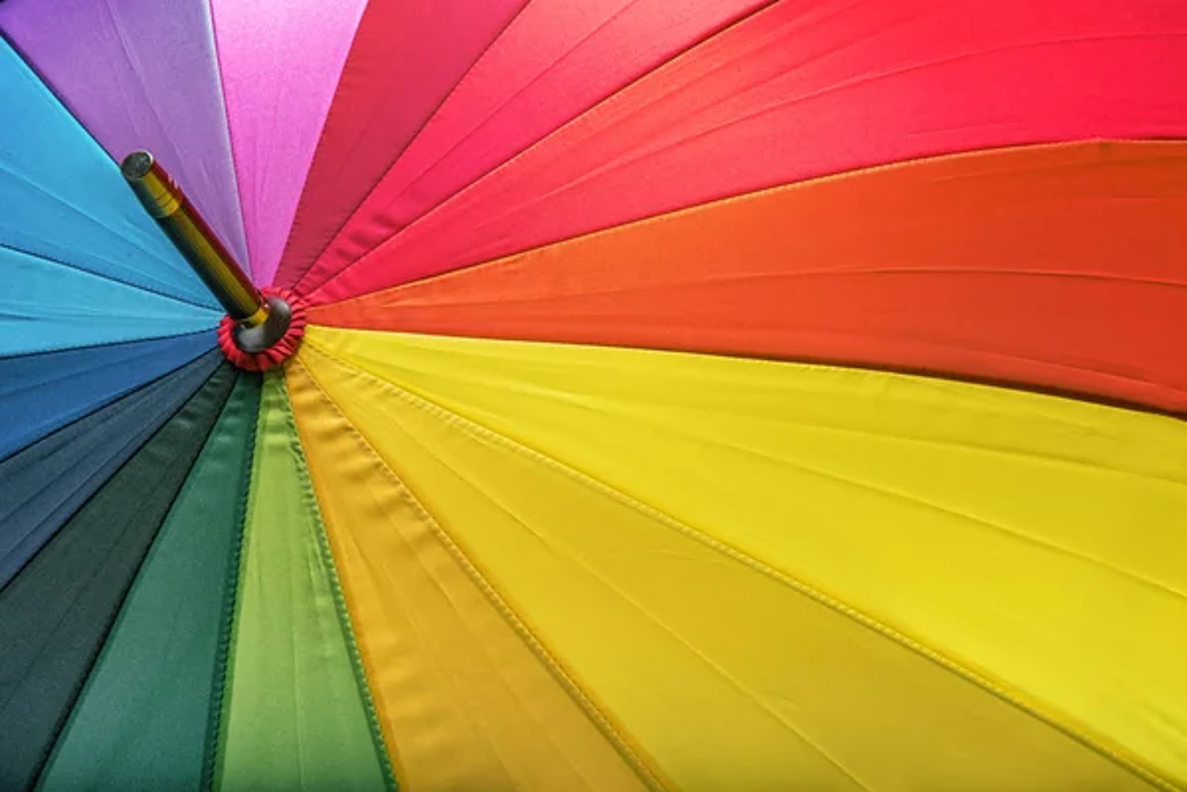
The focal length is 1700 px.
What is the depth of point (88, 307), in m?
0.59
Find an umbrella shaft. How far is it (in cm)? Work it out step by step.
Pixel: (194, 240)
Endpoints: (129, 155), (262, 323)
Apparent span = √((262 − 129)² + (323 − 155)²) = 214 px
Physical span ≈ 6.7 cm
Depth = focal length × physical span / apparent span = 1700 × 6.7 / 214 = 53.2 cm
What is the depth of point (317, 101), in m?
0.61
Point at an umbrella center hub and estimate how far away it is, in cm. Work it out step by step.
Pixel: (266, 333)
Endpoints: (228, 359), (303, 303)
Apparent span = √((303 − 228)² + (359 − 303)²) = 94 px
Physical span ≈ 3.1 cm
Depth = focal length × physical span / apparent span = 1700 × 3.1 / 94 = 56.1 cm
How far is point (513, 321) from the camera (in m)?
0.56
